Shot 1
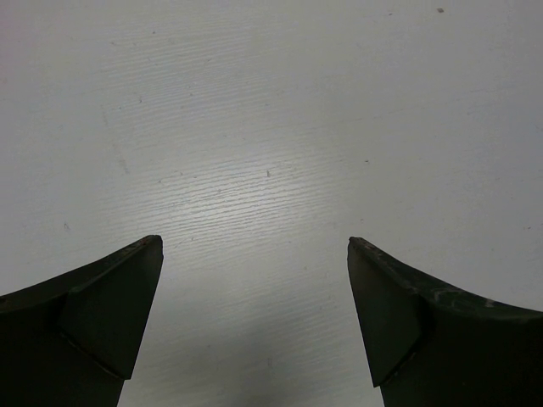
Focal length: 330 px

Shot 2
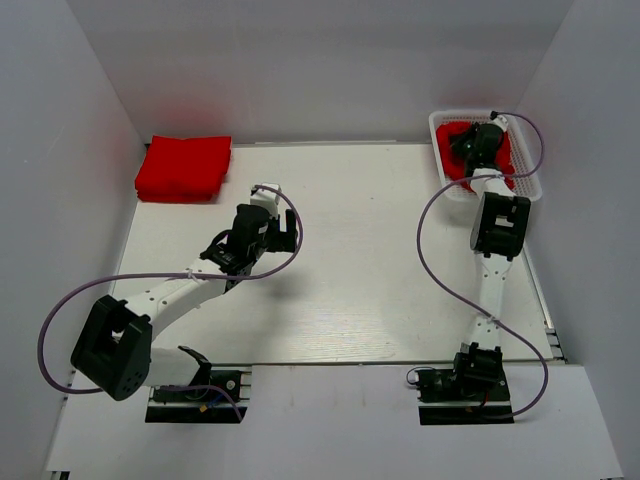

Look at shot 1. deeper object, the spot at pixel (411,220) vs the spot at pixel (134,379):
The spot at pixel (411,220)
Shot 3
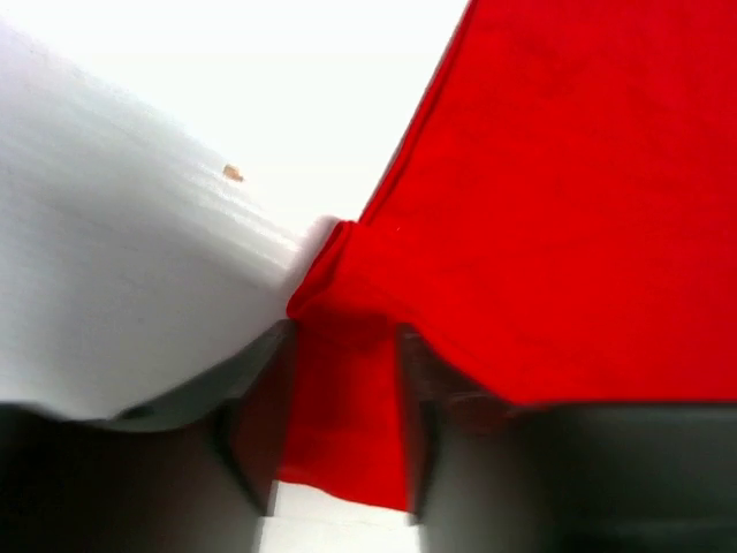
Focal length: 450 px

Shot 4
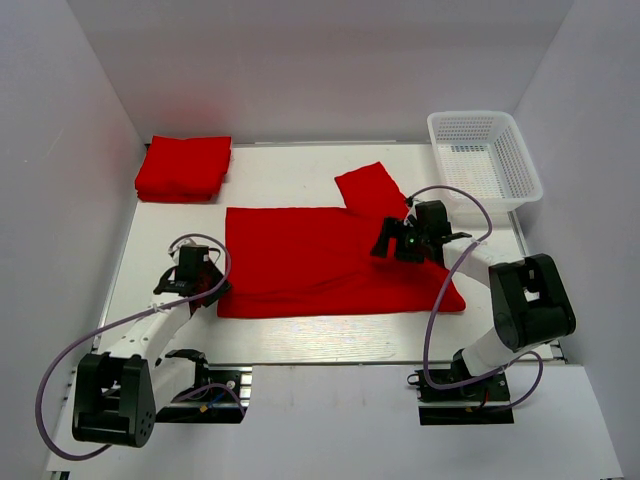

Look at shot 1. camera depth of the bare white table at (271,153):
28.8 cm
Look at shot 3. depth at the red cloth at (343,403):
17.6 cm
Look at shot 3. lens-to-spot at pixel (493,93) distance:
15.3 cm
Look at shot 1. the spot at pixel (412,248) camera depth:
28.8 cm
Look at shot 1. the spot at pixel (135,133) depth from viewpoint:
27.7 cm
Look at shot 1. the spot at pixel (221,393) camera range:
25.1 cm
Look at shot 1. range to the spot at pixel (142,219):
26.6 cm
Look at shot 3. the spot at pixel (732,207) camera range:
21.0 cm
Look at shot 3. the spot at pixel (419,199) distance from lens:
15.9 cm
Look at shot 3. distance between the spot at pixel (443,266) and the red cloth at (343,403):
6.6 cm
